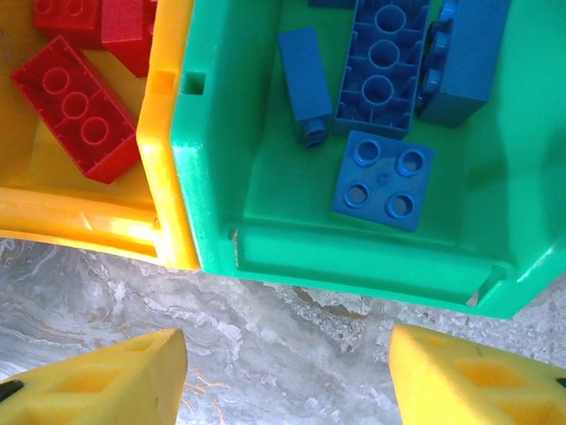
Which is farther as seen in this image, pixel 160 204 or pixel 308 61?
pixel 308 61

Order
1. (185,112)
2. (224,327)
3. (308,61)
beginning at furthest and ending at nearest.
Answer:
(224,327), (308,61), (185,112)

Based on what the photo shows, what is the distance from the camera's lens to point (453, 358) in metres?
0.071

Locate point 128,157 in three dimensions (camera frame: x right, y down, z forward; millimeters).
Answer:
(-74, -26, 163)

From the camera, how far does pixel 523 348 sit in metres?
0.154

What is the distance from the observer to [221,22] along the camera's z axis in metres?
0.096

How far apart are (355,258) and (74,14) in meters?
0.171

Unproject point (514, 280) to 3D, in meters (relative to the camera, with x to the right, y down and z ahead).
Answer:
(0.075, 0.022, 0.112)

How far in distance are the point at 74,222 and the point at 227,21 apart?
0.098 meters

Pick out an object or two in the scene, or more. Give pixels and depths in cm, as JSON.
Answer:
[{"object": "green bin", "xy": [355, 257], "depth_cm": 12.3}]

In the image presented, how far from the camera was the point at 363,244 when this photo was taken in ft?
0.396

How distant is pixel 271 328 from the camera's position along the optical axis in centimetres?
16.6

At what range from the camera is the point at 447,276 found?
121 mm

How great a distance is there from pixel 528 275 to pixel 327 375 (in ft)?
0.317

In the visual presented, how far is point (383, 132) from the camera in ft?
0.479

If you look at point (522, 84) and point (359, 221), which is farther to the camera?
point (359, 221)

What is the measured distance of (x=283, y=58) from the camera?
5.54 inches

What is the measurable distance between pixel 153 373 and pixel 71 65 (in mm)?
158
